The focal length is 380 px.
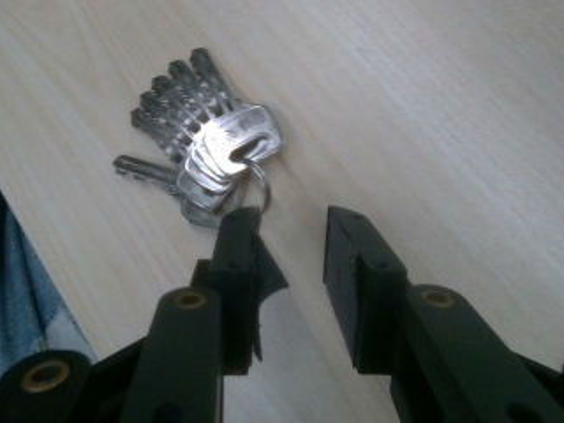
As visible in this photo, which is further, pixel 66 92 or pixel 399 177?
pixel 66 92

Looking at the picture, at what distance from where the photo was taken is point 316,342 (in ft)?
0.41

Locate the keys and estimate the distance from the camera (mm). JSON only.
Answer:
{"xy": [205, 148], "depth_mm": 126}

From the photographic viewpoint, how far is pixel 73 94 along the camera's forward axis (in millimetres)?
145

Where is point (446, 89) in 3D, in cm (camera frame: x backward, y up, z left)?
(-12.1, 3.8, -5.0)

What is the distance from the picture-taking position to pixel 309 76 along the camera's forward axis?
129mm

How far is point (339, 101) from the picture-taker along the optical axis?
0.13 meters

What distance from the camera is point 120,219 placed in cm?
14.0

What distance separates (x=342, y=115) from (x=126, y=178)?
81mm

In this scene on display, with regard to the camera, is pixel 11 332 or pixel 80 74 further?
pixel 11 332

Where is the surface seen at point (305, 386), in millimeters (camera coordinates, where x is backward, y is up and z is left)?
(-127, -58, -8)

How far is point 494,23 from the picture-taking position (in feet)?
0.39

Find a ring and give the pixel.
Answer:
(258, 189)

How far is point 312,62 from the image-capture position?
0.422 ft

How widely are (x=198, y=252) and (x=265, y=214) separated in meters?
0.03

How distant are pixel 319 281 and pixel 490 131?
0.07 m

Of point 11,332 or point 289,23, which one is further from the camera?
point 11,332

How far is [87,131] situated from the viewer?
0.469ft

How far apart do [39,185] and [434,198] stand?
145 millimetres
